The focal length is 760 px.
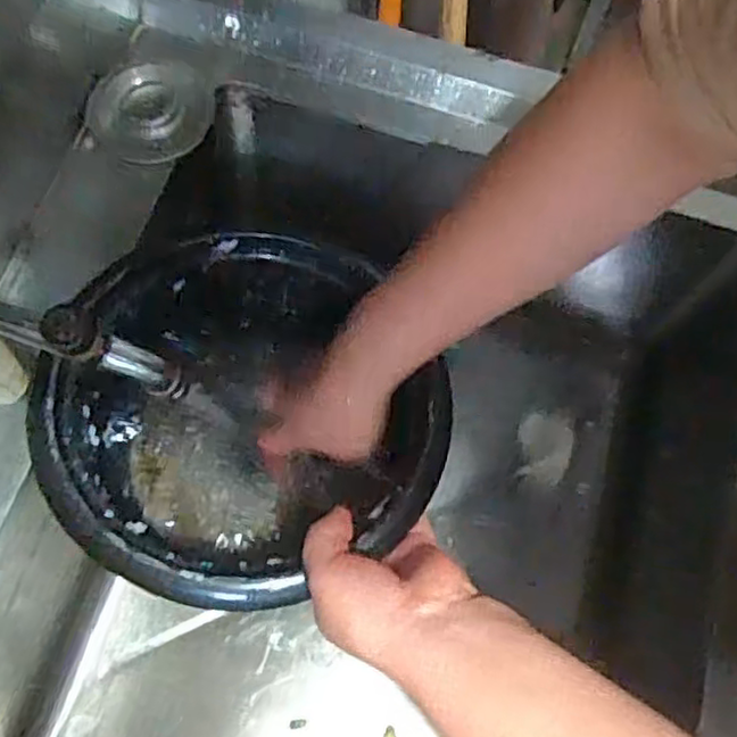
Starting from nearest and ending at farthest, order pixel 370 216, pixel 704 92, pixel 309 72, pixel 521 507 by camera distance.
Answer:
pixel 704 92, pixel 309 72, pixel 370 216, pixel 521 507

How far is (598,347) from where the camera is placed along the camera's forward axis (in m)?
0.721

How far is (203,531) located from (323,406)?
0.421 ft

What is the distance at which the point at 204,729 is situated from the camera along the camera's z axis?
0.608 m

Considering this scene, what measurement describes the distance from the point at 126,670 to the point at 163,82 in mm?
454

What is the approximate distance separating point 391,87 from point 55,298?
27.1 cm

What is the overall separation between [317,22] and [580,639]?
49.9 centimetres

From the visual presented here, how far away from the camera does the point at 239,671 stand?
0.631m

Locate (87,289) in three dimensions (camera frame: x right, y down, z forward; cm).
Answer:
(-17.6, -5.0, 47.7)

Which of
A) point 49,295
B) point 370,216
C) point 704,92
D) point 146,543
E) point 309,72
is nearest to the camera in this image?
point 704,92

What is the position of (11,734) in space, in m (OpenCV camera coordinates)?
(-0.267, 0.273, 0.569)

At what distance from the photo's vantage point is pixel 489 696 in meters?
0.329

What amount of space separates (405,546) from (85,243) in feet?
0.929

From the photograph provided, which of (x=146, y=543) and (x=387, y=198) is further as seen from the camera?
(x=387, y=198)

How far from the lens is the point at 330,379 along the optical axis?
0.459 meters

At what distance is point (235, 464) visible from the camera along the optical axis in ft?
1.711

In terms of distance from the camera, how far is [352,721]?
0.622 m

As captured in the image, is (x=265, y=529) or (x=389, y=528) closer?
(x=389, y=528)

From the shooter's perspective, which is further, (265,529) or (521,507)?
(521,507)

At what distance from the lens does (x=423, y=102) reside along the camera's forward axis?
0.539 metres

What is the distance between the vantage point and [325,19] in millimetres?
536

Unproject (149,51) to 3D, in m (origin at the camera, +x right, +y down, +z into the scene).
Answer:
(-0.161, -0.233, 0.561)

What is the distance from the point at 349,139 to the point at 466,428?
293mm
